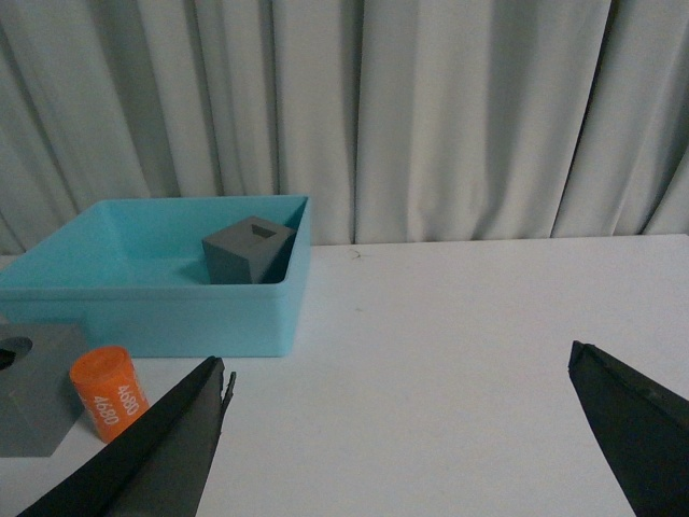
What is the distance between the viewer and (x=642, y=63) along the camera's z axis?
538 mm

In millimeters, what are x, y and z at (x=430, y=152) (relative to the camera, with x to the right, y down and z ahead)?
(123, -161, 622)

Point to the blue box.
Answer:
(151, 312)

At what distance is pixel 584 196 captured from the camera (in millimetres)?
659

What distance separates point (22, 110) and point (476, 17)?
0.611 metres

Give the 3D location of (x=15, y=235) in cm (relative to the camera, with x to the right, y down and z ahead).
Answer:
(-54.8, -4.7, 70.5)

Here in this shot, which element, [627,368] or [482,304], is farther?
[482,304]

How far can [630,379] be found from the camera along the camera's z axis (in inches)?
3.27

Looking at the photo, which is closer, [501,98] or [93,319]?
[93,319]

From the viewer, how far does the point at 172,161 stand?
61.3 cm

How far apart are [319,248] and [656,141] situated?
1.726 feet

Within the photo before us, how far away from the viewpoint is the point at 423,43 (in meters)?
0.523

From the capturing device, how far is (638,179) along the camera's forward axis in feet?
2.158

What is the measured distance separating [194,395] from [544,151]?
64.4cm

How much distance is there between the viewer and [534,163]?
0.625 metres

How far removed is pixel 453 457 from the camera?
0.371m

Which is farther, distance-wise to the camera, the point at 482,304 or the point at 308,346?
the point at 482,304

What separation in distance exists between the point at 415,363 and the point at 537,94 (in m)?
0.389
